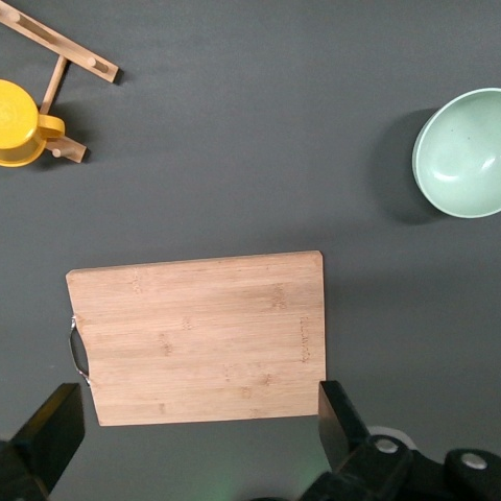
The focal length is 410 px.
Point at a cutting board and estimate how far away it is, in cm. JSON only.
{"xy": [205, 339], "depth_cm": 54.5}
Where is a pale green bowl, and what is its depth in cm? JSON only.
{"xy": [478, 156], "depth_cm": 46.9}
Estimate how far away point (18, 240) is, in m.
0.528
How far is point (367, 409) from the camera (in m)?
0.580
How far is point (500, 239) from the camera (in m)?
0.505
